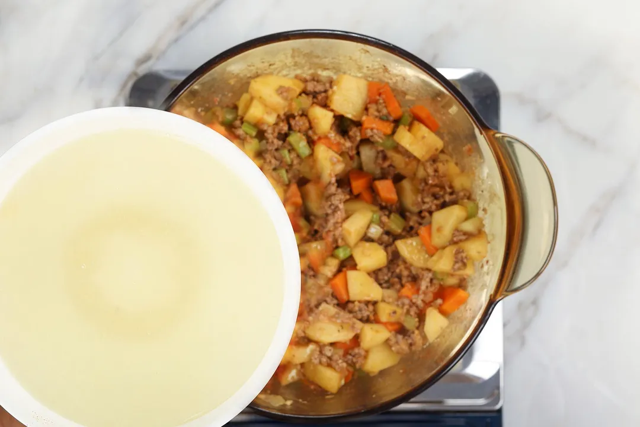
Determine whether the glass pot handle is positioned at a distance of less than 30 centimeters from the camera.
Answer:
No
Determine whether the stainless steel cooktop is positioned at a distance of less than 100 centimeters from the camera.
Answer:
Yes
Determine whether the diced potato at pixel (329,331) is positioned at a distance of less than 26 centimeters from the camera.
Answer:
No
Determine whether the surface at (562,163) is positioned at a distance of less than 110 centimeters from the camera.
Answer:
Yes
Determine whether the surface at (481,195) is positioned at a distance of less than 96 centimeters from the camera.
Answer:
Yes
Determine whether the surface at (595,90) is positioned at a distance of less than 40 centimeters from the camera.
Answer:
No
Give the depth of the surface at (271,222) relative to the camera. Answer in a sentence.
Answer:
Seen from the camera, the surface at (271,222) lies at a depth of 46.4 centimeters.
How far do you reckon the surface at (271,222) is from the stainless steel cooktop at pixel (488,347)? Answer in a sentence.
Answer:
The surface at (271,222) and the stainless steel cooktop at pixel (488,347) are 23.1 centimeters apart.
